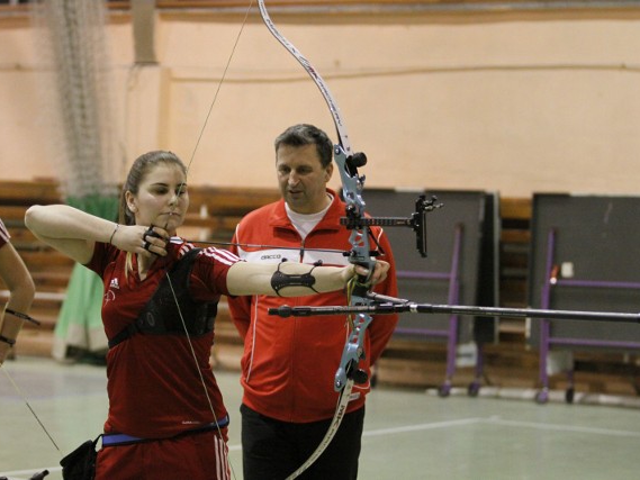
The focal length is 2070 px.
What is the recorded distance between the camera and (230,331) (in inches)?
705

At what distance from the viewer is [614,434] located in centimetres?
1218

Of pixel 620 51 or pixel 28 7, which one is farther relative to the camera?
pixel 28 7

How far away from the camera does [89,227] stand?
15.4ft

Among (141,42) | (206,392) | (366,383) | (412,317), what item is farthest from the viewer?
(141,42)

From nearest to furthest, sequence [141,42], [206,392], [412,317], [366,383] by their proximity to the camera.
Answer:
[206,392] < [366,383] < [412,317] < [141,42]

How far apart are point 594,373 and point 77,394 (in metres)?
4.08

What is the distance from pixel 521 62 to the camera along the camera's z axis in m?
16.5

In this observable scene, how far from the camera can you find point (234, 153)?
18236 mm

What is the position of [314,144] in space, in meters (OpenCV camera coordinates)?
(-0.02, -0.27, 5.84)

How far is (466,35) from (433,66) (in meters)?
0.38

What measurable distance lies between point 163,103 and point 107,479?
14269 millimetres

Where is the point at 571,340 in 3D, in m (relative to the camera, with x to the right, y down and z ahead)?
(1.80, 0.72, 14.85)

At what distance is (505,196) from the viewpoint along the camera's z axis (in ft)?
54.2

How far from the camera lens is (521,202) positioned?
16099 mm

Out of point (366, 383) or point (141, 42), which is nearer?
point (366, 383)

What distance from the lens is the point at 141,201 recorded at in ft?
15.6

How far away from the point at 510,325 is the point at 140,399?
1185 centimetres

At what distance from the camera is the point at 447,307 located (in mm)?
4218

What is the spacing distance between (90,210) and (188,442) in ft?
43.5

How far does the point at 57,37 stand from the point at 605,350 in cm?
584

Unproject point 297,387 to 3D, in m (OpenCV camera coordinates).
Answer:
(-0.06, 0.41, 5.73)

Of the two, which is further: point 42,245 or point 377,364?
point 42,245
